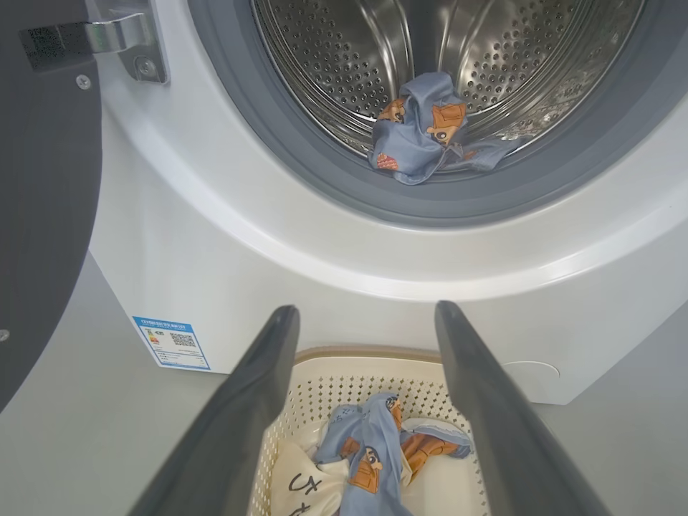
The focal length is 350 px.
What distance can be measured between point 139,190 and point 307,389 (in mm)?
270

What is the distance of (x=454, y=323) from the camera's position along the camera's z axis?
0.305 feet

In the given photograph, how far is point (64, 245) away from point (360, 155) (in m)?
0.240

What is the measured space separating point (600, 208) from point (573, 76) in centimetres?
30.5

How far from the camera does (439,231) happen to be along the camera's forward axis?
31.0 cm

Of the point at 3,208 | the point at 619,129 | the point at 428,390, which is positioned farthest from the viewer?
the point at 428,390

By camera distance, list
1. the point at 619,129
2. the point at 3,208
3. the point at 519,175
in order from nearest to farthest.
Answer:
1. the point at 3,208
2. the point at 619,129
3. the point at 519,175

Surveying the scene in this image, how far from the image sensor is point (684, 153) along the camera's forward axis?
0.234m

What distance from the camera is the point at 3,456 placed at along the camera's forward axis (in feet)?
1.370

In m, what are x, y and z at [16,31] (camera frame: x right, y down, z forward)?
(-0.144, -0.099, 0.155)

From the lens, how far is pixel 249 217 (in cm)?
31.3

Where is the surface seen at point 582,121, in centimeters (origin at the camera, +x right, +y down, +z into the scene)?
(19.3, -11.1, 26.6)

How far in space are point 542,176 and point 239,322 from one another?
329 millimetres

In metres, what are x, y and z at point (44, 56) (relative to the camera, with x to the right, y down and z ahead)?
(-0.144, -0.096, 0.172)

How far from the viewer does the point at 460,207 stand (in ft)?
0.954

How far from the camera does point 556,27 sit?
1.529 feet

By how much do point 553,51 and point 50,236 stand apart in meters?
0.620

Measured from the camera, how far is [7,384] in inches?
8.65

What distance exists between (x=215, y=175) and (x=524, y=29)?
483 millimetres

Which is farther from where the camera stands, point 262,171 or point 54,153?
point 262,171

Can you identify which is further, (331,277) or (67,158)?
(331,277)

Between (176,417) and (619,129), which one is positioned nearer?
(619,129)

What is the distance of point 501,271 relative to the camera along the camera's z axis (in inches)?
13.06
